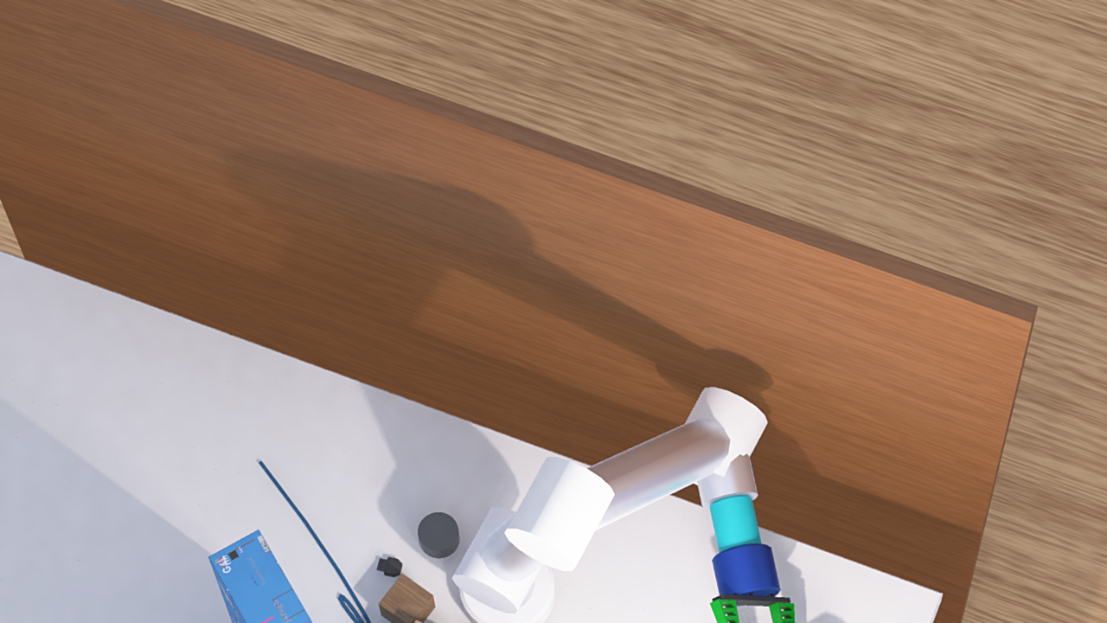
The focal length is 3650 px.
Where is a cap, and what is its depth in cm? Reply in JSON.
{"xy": [438, 535], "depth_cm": 407.4}
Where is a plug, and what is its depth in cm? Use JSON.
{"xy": [390, 567], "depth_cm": 408.0}
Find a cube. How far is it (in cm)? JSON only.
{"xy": [406, 602], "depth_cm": 402.8}
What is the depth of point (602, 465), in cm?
378.5
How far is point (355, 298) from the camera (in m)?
4.361
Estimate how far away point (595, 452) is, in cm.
453.1
